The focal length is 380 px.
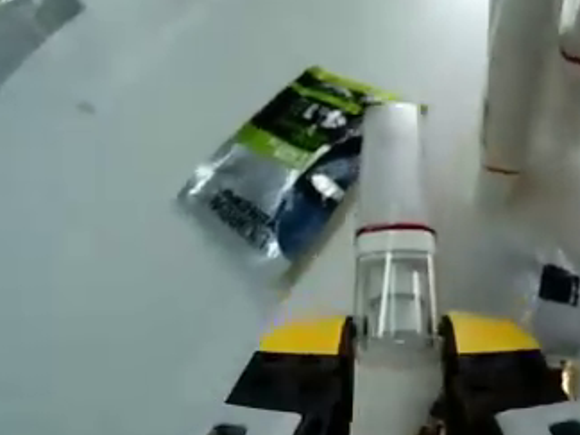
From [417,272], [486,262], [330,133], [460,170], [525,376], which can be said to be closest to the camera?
[525,376]

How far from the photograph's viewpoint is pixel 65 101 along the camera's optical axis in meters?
0.46

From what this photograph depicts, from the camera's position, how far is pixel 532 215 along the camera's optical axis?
179 mm

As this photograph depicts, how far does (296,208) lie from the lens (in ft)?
0.76

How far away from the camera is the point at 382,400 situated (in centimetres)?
16.1

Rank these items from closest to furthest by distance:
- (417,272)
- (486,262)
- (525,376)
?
(525,376) → (417,272) → (486,262)

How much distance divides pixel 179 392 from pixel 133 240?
4.64 inches

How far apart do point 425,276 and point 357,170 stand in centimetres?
12.6

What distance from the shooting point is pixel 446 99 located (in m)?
0.25

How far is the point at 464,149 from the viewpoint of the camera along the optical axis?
21.8 centimetres

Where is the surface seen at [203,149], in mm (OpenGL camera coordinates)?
(-70, 51, -295)

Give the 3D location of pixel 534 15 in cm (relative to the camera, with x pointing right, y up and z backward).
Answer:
(7.7, 6.5, -9.1)

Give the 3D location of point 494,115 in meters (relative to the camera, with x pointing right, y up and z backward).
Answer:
(0.086, 0.042, -0.139)

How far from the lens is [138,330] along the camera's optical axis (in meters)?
0.22

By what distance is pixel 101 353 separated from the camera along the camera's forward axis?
22.2 centimetres

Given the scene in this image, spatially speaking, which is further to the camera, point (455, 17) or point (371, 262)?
point (455, 17)

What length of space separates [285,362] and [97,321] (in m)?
0.21

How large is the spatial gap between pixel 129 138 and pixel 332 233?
0.23 m

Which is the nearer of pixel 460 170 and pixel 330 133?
pixel 460 170

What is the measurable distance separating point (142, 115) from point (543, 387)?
38.1 cm

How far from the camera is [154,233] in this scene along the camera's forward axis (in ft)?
0.86

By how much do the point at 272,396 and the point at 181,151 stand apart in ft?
0.85
